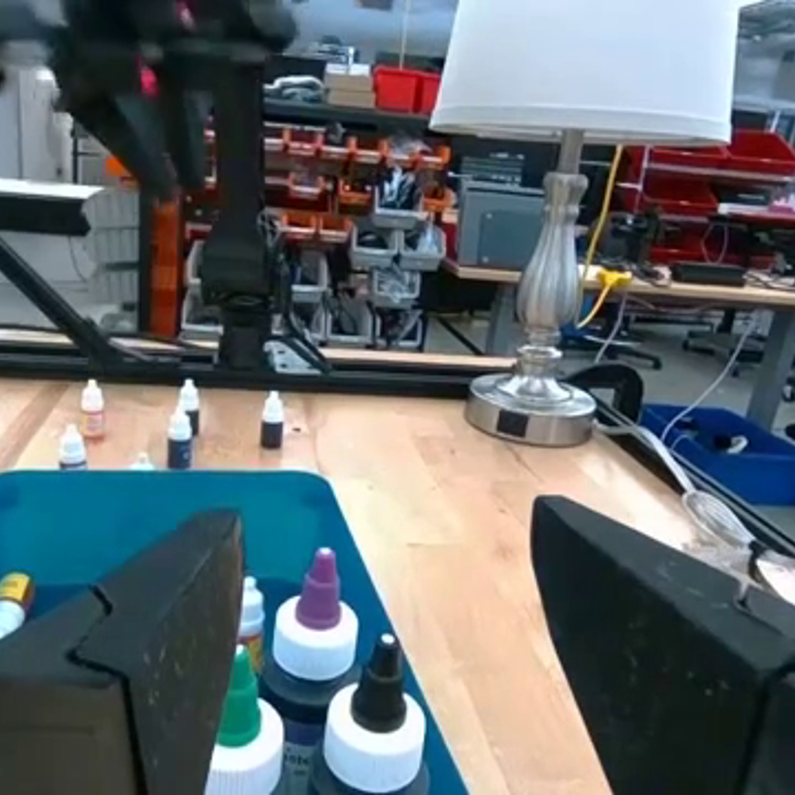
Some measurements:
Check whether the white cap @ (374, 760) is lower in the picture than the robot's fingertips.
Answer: yes
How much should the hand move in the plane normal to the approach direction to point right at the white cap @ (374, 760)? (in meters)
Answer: right by 0.004 m, down by 0.101 m
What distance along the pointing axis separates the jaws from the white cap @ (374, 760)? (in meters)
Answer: 0.048 m
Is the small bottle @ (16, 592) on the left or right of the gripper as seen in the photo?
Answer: left
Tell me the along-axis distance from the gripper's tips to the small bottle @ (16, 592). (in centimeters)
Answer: 20.7 cm
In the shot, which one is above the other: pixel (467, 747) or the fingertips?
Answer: the fingertips
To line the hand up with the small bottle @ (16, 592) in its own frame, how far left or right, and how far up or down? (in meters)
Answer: left by 0.164 m, down by 0.163 m
